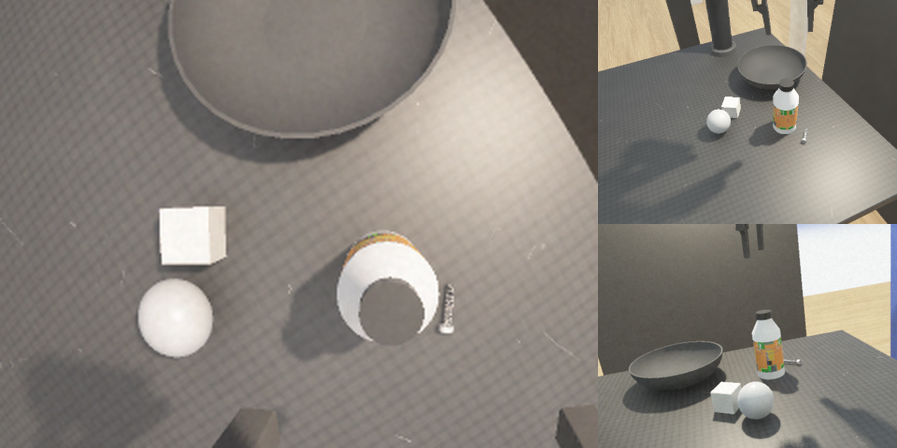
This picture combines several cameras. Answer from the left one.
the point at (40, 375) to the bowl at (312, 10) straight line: 40.9 centimeters
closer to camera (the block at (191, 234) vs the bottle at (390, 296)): the bottle
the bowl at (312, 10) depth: 31.7 centimeters
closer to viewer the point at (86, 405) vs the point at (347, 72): the point at (347, 72)
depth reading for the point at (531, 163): 30.2 centimeters
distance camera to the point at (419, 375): 32.5 centimeters
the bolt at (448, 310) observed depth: 31.1 centimeters
